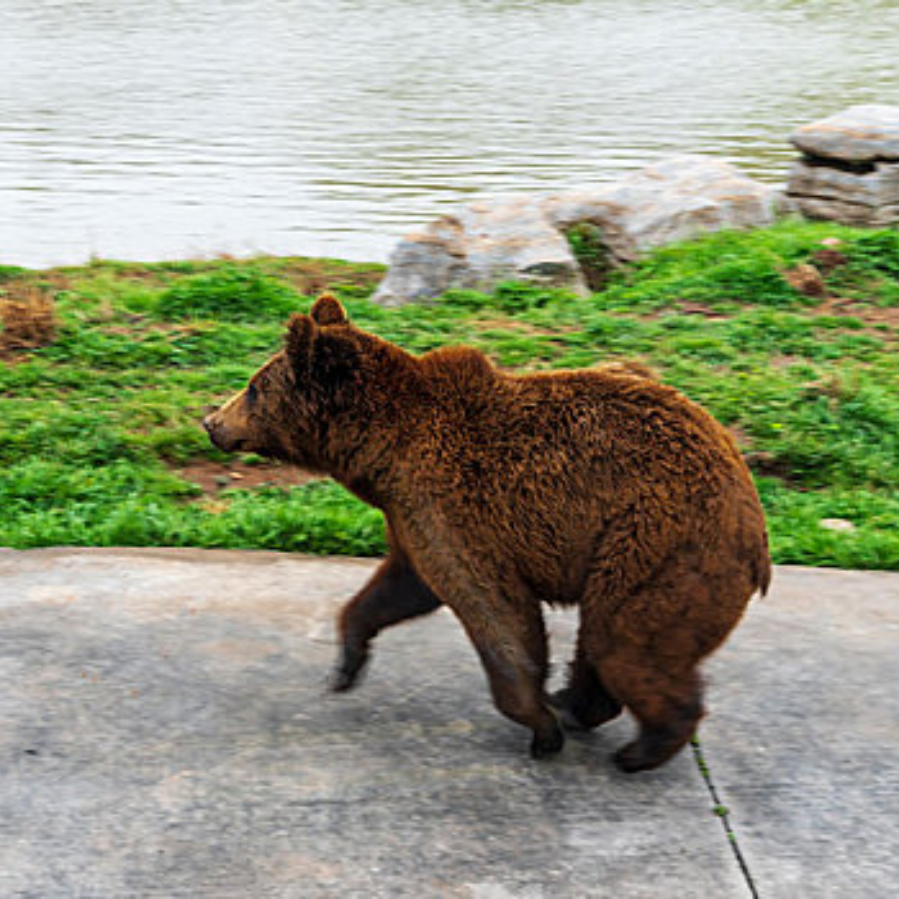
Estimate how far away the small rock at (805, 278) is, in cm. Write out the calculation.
Edge pixels: (785, 279), (824, 280)
True span ~ 25.5 cm
Span in the image = sqrt((824 - 785)**2 + (280 - 279)**2) = 39 px
Focal length ~ 1390 px
Depth = focal length * true span / span in the image = 1390 * 25.5 / 39 = 908.8 cm
